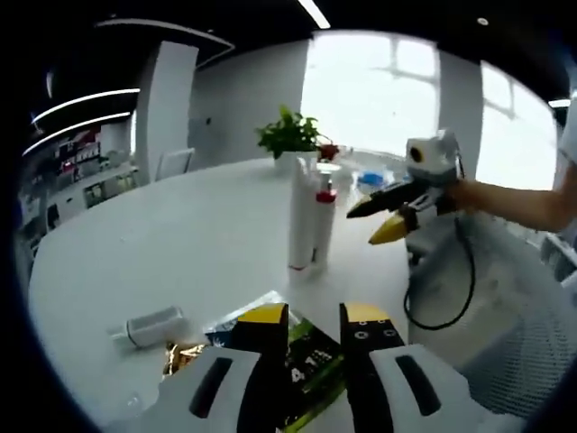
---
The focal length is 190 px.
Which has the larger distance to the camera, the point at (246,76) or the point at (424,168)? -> I'd go with the point at (246,76).
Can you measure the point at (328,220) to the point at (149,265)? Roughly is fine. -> 33 cm or so.
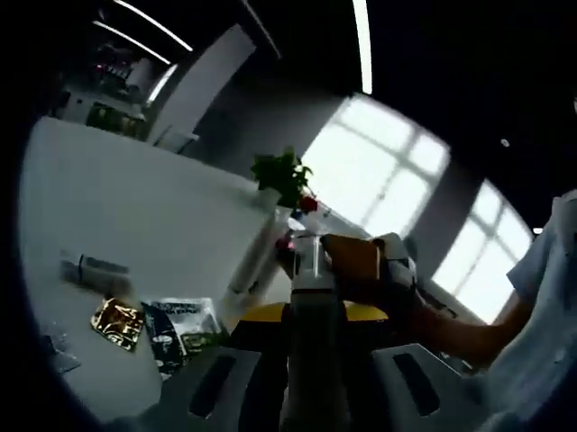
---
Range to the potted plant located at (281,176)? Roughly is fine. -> I'd say 102 cm.
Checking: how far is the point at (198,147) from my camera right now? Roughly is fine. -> Depth: 274 cm.
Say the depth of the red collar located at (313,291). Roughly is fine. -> Somewhere near 11 cm.
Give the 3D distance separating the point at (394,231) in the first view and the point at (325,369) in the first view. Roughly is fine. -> Around 17 cm.
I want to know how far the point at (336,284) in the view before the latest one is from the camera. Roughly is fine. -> Approximately 28 cm.
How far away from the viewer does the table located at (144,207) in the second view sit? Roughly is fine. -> Depth: 32 cm.
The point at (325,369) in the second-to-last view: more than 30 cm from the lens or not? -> No
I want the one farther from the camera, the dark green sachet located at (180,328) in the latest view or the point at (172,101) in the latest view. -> Farther: the point at (172,101) in the latest view
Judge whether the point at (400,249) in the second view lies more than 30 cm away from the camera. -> No
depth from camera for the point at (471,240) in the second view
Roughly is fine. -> Maybe 194 cm.
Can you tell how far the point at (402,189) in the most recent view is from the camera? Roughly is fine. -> I'd estimate 230 cm.
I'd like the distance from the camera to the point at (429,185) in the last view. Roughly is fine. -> Estimated at 219 cm.
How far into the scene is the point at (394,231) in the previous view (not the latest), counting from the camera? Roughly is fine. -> Close to 21 cm.
